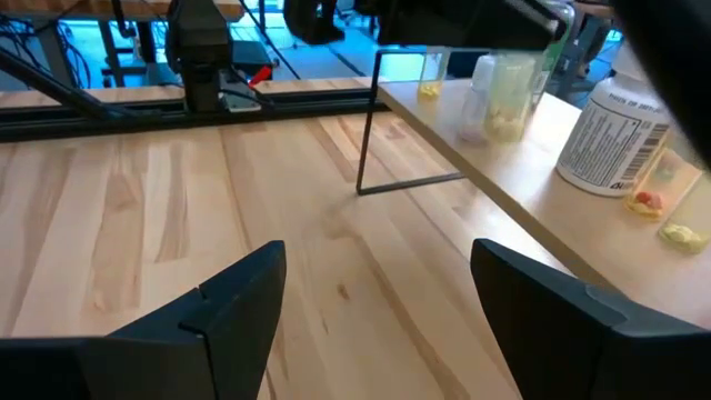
<question>Depth-wise, which is further back, the surface at x=573, y=335 or the surface at x=649, y=241?</question>
<answer>Of the surface at x=573, y=335 and the surface at x=649, y=241, the more distant from the viewpoint is the surface at x=649, y=241.</answer>
<question>What is the true 3D distance from the surface at x=47, y=48 to the surface at x=250, y=126 in millimeters?</question>
<answer>The distance separating the surface at x=47, y=48 and the surface at x=250, y=126 is roughly 1168 mm.</answer>
<question>From where this photo was taken, how far away is the surface at x=120, y=353 in millimeters?</question>
<answer>The range from the camera to the surface at x=120, y=353 is 39 mm.</answer>
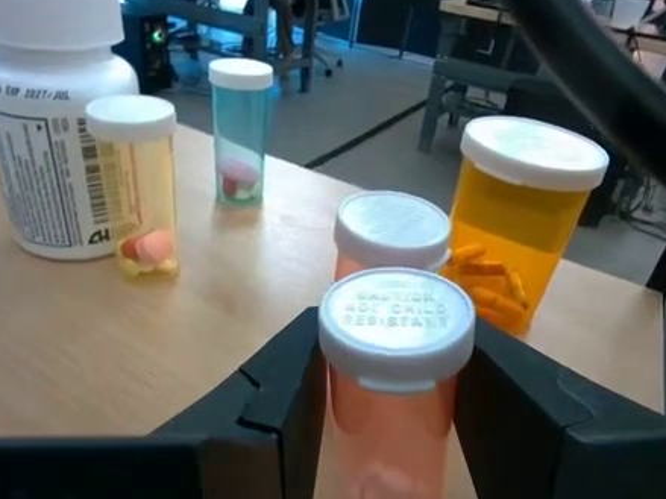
<question>Depth-wise, which is further back, the surface at x=304, y=281 or the surface at x=109, y=317?</question>
<answer>Of the surface at x=304, y=281 and the surface at x=109, y=317, the more distant from the viewpoint is the surface at x=304, y=281.</answer>
<question>What is the true 3D distance from the surface at x=445, y=378 to the surface at x=109, y=317 in millimeters?</question>
<answer>The distance separating the surface at x=445, y=378 and the surface at x=109, y=317 is roughly 121 mm.</answer>
<question>From where this photo was taken, how far away is the surface at x=64, y=94 in millimeters?</question>
<answer>The range from the camera to the surface at x=64, y=94 is 144 mm.</answer>
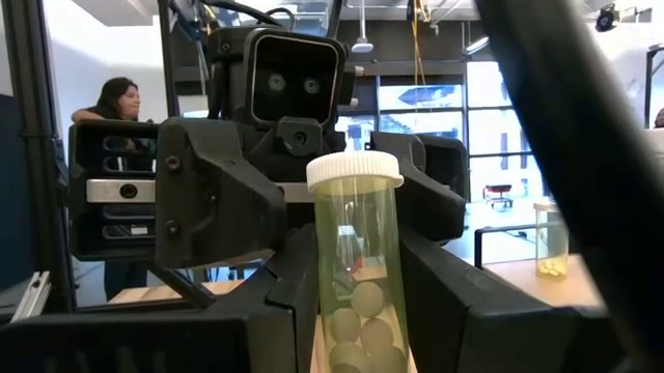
<question>Depth-wise, which is further back, the surface at x=638, y=27 or the surface at x=212, y=233?</question>
<answer>Of the surface at x=638, y=27 and the surface at x=212, y=233, the more distant from the viewpoint is the surface at x=638, y=27.</answer>
<question>What is the true 3D distance from the surface at x=427, y=122 to the surface at x=427, y=159 in millimeters?</question>
<answer>The distance separating the surface at x=427, y=122 and the surface at x=427, y=159 is roughly 4158 mm.</answer>
<question>From where this photo was taken, how far away is the surface at x=443, y=83 in millimeters?</question>
<answer>The range from the camera to the surface at x=443, y=83 is 4059 mm.</answer>
